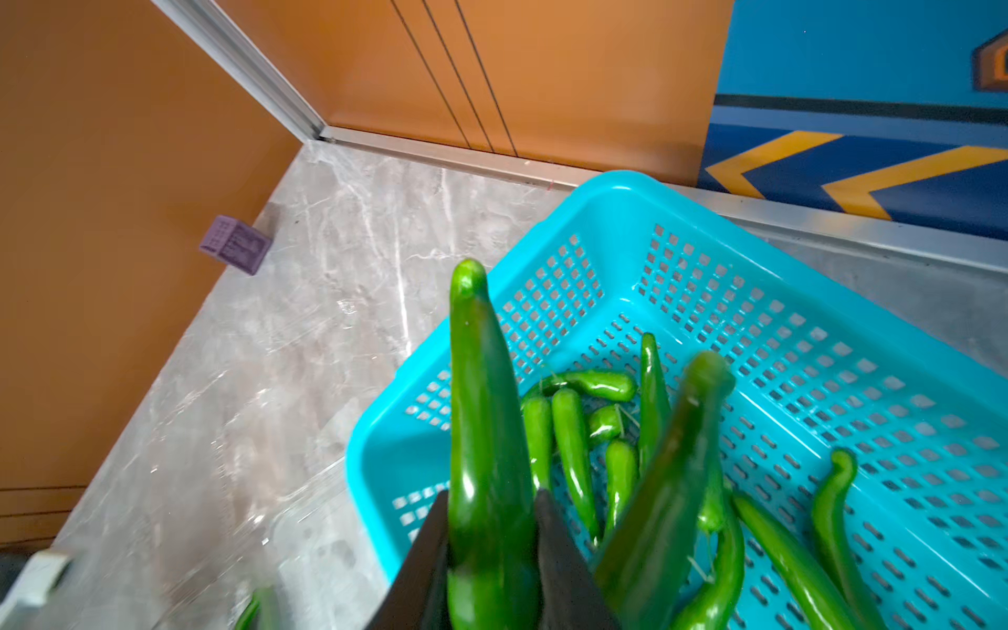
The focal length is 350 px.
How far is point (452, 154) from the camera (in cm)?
45.9
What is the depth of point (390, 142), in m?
0.517
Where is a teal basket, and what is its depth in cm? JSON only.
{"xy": [628, 185], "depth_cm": 22.0}
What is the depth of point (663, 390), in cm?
23.2
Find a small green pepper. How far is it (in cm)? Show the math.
Location: (479, 408)
Edges: (451, 444), (526, 444)
Size in the image = 526 − 451 = 75 px
Physical size ≈ 1.7 cm
Distance from the camera = focal length × physical size ÷ size in the image = 350 × 1.7 ÷ 75 = 7.9 cm
